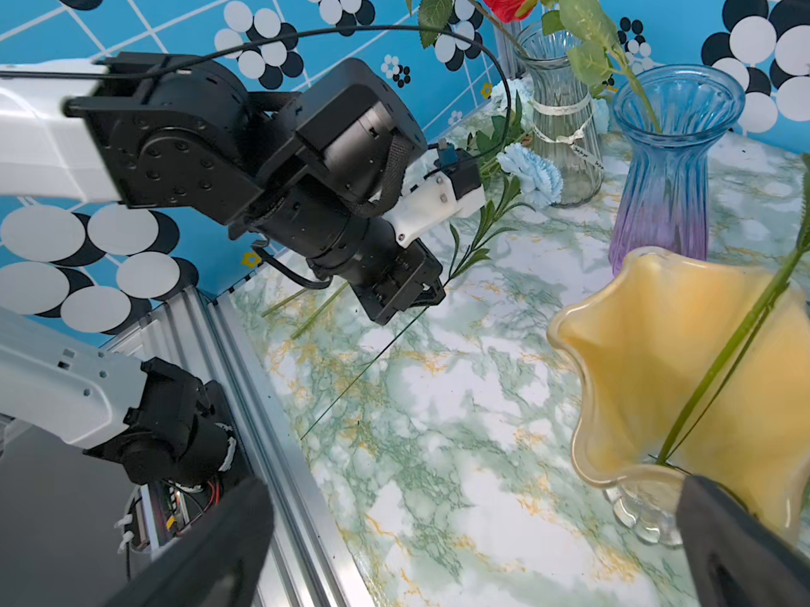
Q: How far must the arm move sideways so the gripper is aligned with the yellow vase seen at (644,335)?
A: 11.4 centimeters right
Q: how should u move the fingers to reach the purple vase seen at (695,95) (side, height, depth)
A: 19.7 centimeters right, 4.2 centimeters up, 32.9 centimeters forward
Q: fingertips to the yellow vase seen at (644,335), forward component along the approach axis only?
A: roughly 16.3 centimeters
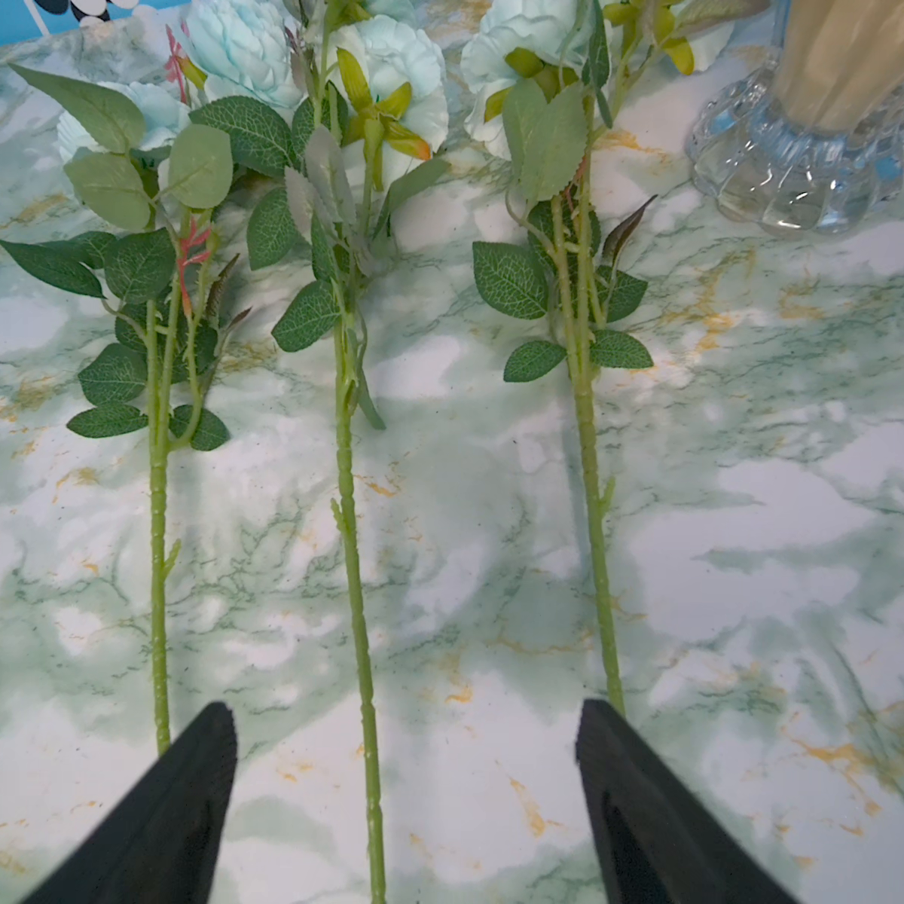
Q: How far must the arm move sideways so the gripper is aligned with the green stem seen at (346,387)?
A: 2.0 centimeters left
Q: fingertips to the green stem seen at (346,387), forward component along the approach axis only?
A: roughly 13.0 centimeters
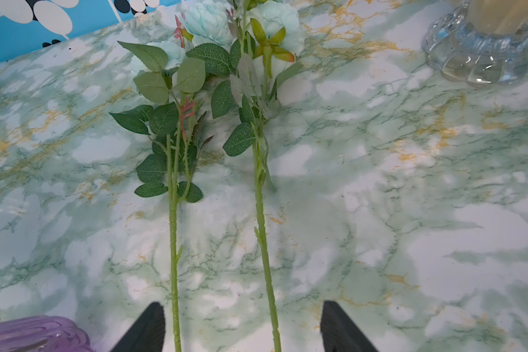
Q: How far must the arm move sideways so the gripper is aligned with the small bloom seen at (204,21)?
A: 3.7 centimeters left
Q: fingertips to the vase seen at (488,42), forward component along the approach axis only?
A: roughly 18.8 centimeters
